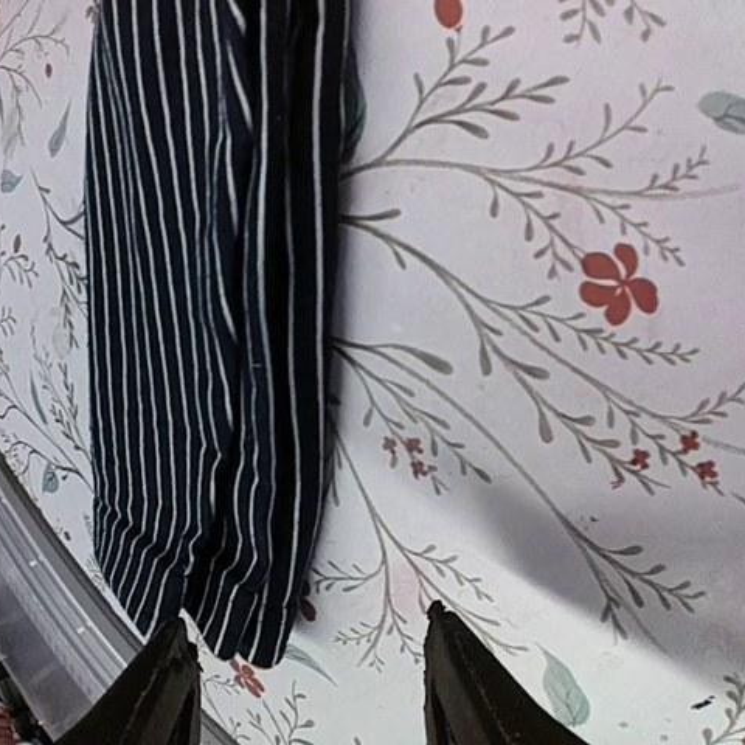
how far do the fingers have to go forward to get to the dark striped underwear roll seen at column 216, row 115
0.072 metres
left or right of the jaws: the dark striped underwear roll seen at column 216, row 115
left
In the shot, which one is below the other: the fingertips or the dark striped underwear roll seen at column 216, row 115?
the fingertips
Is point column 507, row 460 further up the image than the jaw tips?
yes
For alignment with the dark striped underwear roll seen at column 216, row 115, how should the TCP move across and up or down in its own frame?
left 0.023 metres, then up 0.093 metres
